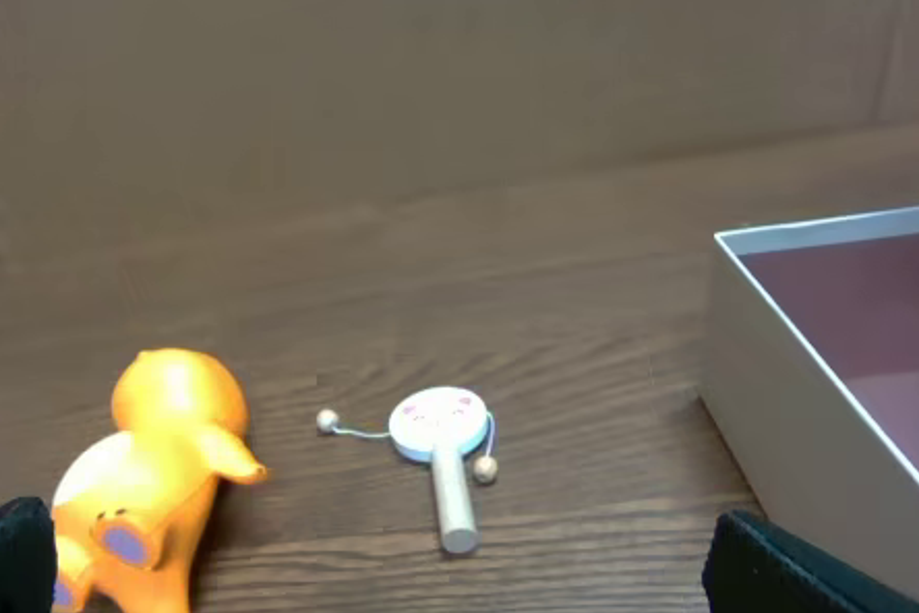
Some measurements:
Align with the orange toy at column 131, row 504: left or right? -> left
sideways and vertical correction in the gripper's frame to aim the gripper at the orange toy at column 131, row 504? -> left by 0.092 m, then down by 0.102 m
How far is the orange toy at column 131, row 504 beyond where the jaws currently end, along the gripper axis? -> 0.113 m
